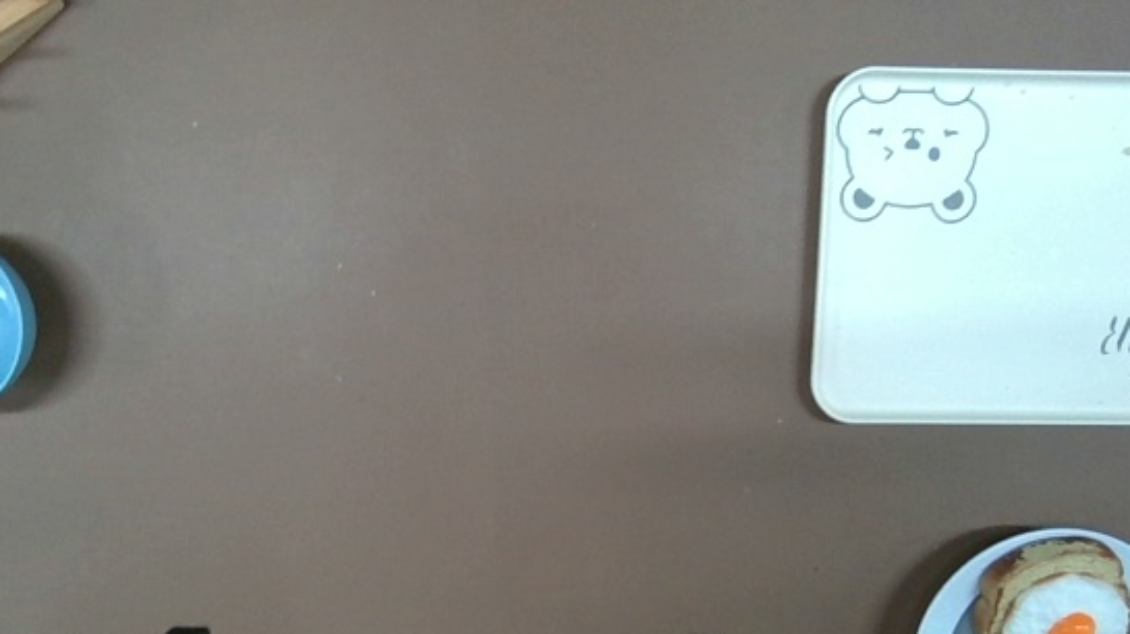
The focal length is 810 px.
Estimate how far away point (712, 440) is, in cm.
63.0
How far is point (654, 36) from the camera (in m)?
0.595
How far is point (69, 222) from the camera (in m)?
0.605
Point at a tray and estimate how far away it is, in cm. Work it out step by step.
Position in the image: (990, 231)
Edges: (984, 71), (984, 421)
Apparent span = 421 − 71 = 350 px
Physical span ≈ 26.7 cm
Depth = focal length × physical span ÷ apparent span = 810 × 26.7 ÷ 350 = 61.8 cm
